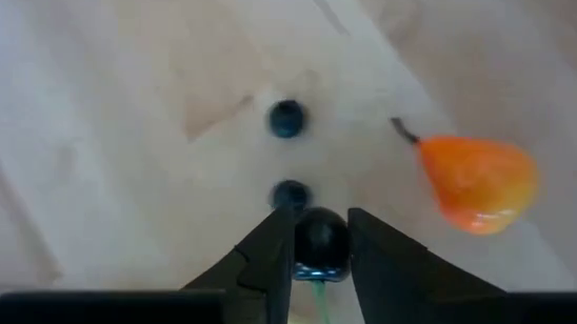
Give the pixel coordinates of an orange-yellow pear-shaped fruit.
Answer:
(476, 183)

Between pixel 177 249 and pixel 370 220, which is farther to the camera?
pixel 177 249

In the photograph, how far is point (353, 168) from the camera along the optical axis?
0.133m

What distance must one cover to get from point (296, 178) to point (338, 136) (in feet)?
0.077

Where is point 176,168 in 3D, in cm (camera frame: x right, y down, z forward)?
(-4.8, 0.3, 14.7)

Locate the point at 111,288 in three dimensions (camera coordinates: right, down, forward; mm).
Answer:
(-80, 57, 152)

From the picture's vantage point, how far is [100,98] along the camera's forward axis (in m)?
0.155

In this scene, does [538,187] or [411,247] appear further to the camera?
[538,187]

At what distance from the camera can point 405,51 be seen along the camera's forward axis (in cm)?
13.0

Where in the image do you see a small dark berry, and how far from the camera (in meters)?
[320, 249], 0.110 meters

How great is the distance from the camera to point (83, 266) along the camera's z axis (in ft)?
0.508

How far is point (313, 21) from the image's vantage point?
137 millimetres

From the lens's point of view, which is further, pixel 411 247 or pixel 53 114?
pixel 53 114

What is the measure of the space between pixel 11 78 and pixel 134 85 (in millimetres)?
68

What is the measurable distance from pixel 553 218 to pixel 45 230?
0.212 metres

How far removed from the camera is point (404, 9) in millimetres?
130

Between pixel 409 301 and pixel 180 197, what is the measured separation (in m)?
0.109

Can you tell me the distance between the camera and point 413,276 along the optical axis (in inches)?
2.48

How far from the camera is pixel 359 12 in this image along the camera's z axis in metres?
0.134
